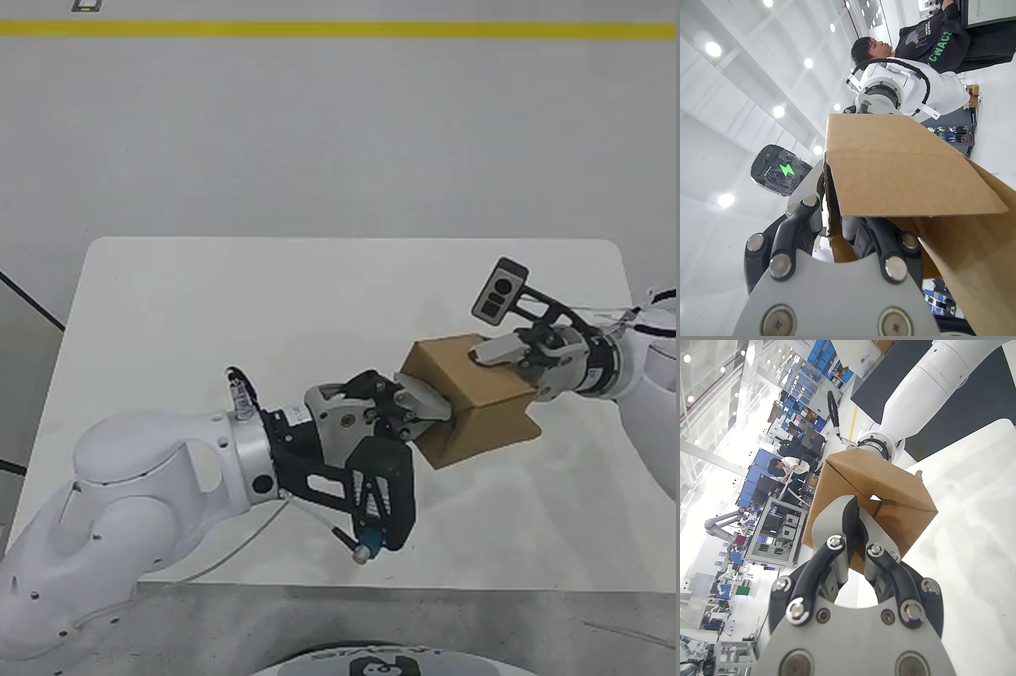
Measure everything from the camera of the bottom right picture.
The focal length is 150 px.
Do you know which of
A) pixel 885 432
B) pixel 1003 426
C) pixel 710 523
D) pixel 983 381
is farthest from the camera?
pixel 710 523

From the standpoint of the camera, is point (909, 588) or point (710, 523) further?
point (710, 523)

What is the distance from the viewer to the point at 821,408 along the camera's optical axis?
18.164 ft

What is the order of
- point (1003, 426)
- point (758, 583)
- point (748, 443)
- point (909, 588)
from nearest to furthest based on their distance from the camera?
1. point (909, 588)
2. point (1003, 426)
3. point (758, 583)
4. point (748, 443)

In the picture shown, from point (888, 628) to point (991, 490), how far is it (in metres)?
0.475

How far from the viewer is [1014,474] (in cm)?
32.6

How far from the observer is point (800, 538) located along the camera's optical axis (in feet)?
11.073

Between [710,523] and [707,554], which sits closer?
[710,523]

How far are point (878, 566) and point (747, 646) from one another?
16.092ft

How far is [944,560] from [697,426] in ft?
30.261

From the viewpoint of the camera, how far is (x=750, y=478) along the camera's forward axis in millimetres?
6323

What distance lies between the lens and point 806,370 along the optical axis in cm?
533.5

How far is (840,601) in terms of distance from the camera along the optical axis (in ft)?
5.496

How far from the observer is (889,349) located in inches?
28.62

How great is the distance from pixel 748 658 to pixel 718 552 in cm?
495.9

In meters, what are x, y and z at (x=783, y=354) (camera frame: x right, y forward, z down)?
(-2.731, 6.060, -6.405)

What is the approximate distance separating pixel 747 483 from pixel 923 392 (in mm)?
7556

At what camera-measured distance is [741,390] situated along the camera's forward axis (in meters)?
6.382

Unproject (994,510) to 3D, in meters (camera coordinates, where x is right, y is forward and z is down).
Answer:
(0.359, 0.338, 0.006)

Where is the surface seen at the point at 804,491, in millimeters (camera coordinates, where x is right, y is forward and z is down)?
(-863, 3096, -328)

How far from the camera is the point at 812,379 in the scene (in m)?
5.294

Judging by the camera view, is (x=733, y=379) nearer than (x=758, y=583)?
No

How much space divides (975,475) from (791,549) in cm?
314.1
